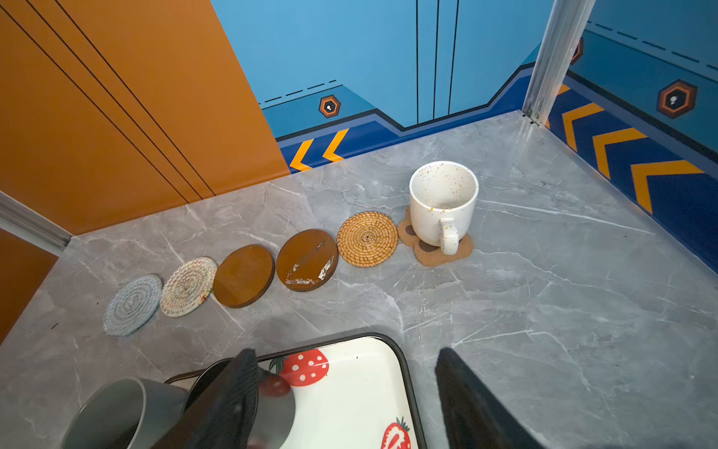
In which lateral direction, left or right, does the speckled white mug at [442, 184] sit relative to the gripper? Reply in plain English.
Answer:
To bring the tool in line with the speckled white mug at [442, 184], nudge it right.
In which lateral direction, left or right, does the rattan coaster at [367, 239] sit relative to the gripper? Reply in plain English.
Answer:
To bring the tool in line with the rattan coaster at [367, 239], nudge it right.
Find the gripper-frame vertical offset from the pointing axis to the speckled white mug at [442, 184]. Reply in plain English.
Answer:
The up/down move of the end effector in its own frame that lines it up with the speckled white mug at [442, 184] is 1.9in down.
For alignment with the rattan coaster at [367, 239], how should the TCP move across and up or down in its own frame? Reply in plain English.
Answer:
To line the gripper up with the rattan coaster at [367, 239] in its own frame, it should move 1.3in right and 5.5in down.
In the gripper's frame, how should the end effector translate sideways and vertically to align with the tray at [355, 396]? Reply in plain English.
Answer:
The sideways and vertical offset from the gripper's axis to the tray at [355, 396] is 0.3in right and 9.1in down.
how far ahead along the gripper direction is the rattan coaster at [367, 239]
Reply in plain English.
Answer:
The fingertips would draw even with the rattan coaster at [367, 239] after a forward move of 12.2in.
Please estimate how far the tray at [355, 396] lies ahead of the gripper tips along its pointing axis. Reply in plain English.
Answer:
Moving straight along its axis, the tool tip reaches the level of the tray at [355, 396] after 4.7in.
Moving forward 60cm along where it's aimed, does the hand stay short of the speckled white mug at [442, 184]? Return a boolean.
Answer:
false
